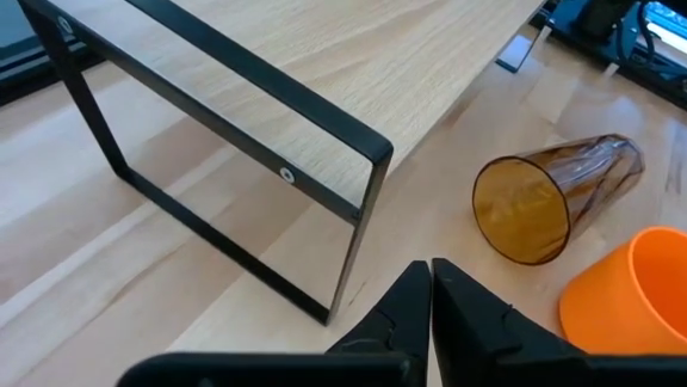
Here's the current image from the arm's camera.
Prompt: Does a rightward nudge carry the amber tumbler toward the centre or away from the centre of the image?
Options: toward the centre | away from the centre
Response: away from the centre

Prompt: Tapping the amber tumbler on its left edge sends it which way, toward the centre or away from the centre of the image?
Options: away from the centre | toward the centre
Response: away from the centre

